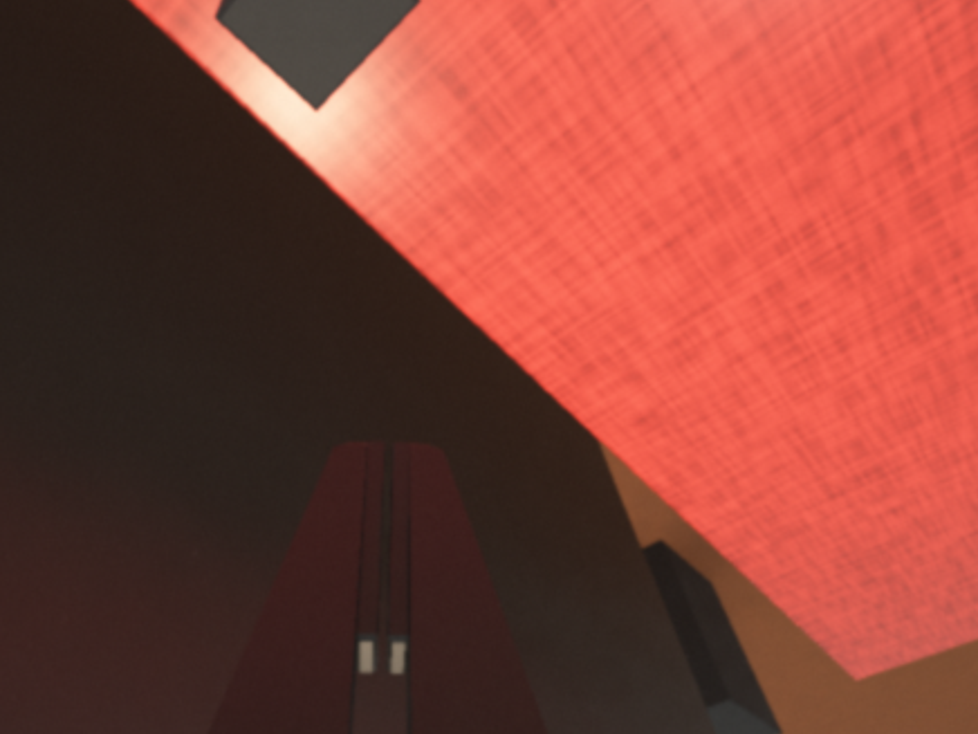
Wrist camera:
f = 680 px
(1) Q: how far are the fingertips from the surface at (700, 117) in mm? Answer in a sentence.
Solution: The gap is 240 mm.
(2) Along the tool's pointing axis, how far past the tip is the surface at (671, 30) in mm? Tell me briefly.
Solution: 204 mm from the fingertips.
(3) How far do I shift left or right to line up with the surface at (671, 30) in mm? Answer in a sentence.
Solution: My estimate is 96 mm right.
